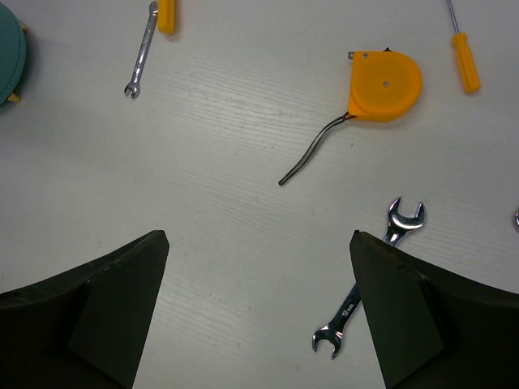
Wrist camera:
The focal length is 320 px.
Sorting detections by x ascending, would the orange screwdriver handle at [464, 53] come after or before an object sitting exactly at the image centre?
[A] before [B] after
B
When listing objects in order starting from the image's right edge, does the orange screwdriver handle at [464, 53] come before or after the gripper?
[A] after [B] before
B
